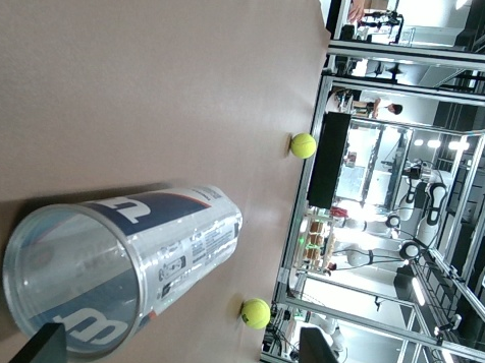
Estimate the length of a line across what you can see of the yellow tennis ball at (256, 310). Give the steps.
Real size ≈ 6.9 cm
Edges: (256, 298), (256, 328)
Size in pixels = 328 − 298 = 30 px
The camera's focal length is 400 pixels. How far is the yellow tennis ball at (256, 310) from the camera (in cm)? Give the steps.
Distance from the camera = focal length × real size / size in pixels = 400 × 6.9 / 30 = 92.0 cm
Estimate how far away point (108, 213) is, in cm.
19.5
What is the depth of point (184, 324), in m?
0.50
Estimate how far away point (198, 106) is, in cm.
38.6
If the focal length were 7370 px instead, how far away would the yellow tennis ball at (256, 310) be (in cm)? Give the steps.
Distance from the camera = focal length × real size / size in pixels = 7370 × 6.9 / 30 = 1695.1 cm
